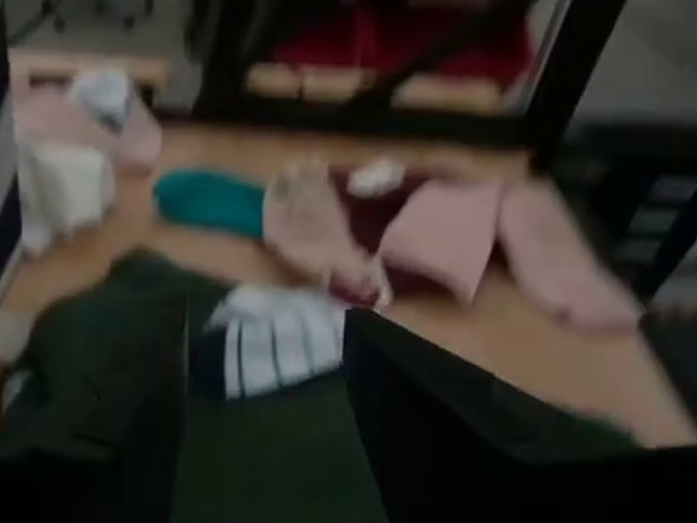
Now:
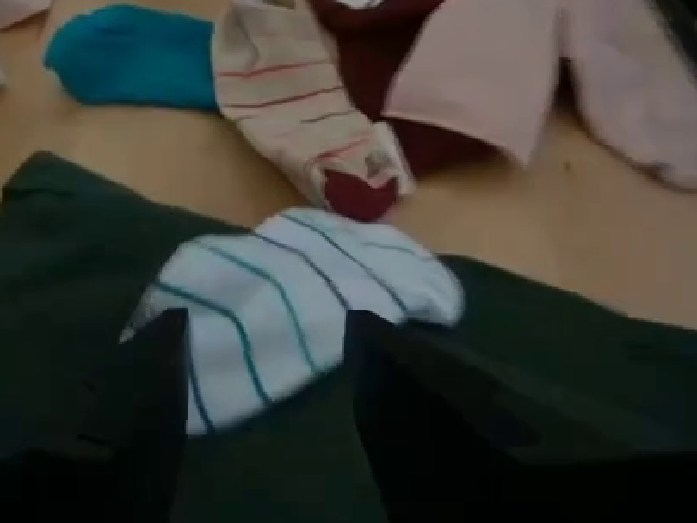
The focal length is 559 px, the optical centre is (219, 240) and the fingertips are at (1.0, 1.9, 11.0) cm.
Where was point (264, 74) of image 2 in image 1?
[298, 219]
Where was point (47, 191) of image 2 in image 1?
[145, 264]
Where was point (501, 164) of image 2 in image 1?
[453, 297]
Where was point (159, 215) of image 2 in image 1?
[218, 284]
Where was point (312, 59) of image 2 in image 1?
[331, 215]
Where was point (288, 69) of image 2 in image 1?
[314, 218]
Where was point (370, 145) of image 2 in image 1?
[365, 270]
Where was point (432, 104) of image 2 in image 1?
[408, 252]
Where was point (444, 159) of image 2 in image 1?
[414, 288]
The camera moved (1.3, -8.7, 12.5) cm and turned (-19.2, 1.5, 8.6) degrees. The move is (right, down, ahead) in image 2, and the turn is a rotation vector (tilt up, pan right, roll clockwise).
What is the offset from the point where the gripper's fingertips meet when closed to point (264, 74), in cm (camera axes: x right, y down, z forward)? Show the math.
In image 1: (298, 219)
Lens distortion: small
Corrected for the turn = (298, 219) rotated by (19.2, -1.5, -8.6) degrees = (269, 11)
Parallax in y = 11 - 74 = -63 px
Pixels from centre = 11 - 240 = -229 px
Depth = (focal length × move down - pixels from centre × move ahead) / parallax = (559 × (-8.7) - (-229) × 12.5) / (-63) = (-4863.3 - (-2862.5)) / (-63) = -2000.8 / (-63) = 31.8 cm
Right of the camera = (x - centre x) × depth / focal length = (264 - 219) × 31.8 / 559 = 2.6 cm
Down from the camera = (y - centre y) × depth / focal length = (74 - 240) × 31.8 / 559 = -9.4 cm
Offset = (right, down, depth) - fingertips = (2.6, -9.4, 31.8) - (1.0, 1.9, 11.0) = (1.6, -11.3, 20.8) cm
Between the fingers? no
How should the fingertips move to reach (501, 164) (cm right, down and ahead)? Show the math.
In image 1: (453, 297)
Lens distortion: small
Corrected for the turn = (453, 297) rotated by (19.2, -1.5, -8.6) degrees = (435, 72)
Parallax in y = 72 - 164 = -92 px
Pixels from centre = 72 - 240 = -168 px
Depth = (focal length × move down - pixels from centre × move ahead) / parallax = (559 × (-8.7) - (-168) × 12.5) / (-92) = (-4863.3 - (-2100)) / (-92) = -2763.3 / (-92) = 30.0 cm
Right of the camera ≈ 15.3 cm
Down from the camera ≈ -4.1 cm
Offset = (right, down, depth) - fingertips = (15.3, -4.1, 30.0) - (1.0, 1.9, 11.0) = (14.3, -6.0, 19.0) cm
Between the fingers? no
